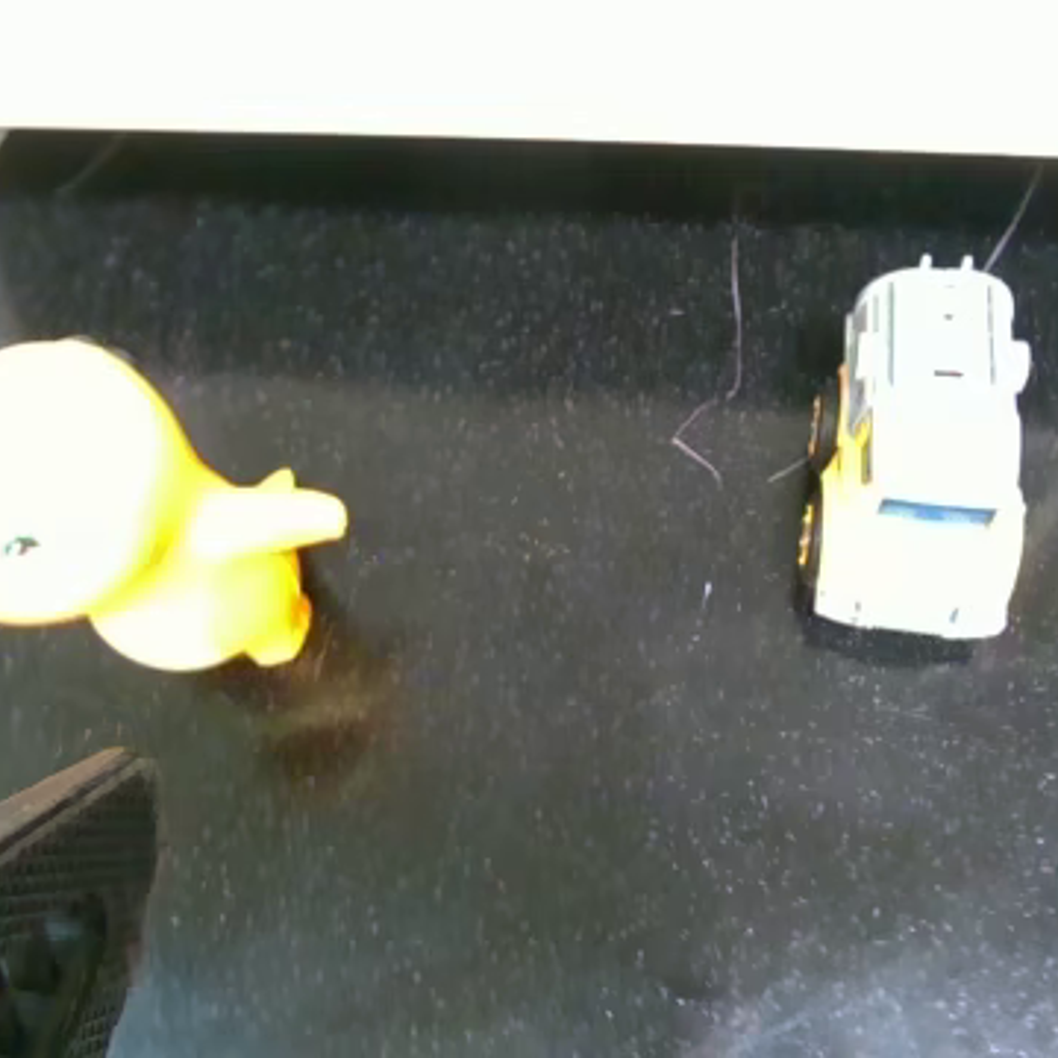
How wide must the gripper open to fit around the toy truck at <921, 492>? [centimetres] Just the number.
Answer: 5.4
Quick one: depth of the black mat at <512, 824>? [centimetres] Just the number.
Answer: 29.4
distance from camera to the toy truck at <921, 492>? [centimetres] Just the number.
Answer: 25.9
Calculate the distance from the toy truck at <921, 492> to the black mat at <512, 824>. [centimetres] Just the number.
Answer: 15.5
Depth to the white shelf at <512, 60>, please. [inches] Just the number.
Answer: 11.7
